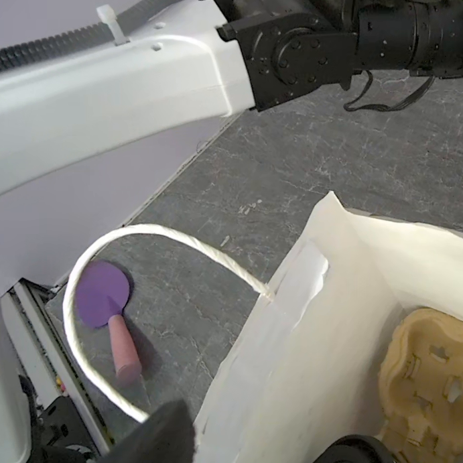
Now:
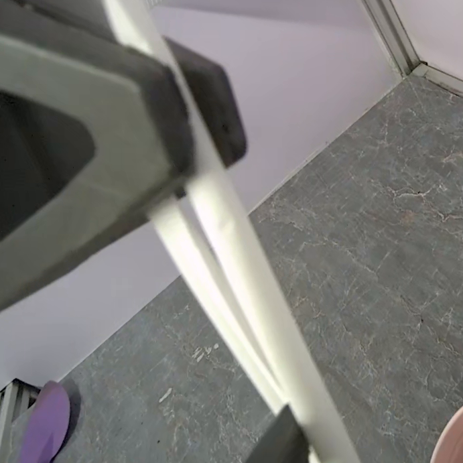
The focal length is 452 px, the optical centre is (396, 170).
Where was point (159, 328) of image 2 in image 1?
[189, 203]
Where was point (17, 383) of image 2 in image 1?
[24, 282]
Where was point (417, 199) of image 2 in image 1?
[400, 83]
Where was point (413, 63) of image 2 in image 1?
out of view
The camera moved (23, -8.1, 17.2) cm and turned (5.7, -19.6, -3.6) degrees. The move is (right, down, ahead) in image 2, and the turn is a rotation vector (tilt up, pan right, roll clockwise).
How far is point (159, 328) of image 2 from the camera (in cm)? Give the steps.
Match in image 1: (189, 203)
Lens distortion: small, but non-square pixels can throw off triangulation
Depth ~ 57.5 cm
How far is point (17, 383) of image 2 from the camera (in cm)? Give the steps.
Match in image 1: (24, 282)
Lens distortion: small, but non-square pixels can throw off triangulation
Depth ~ 64.9 cm
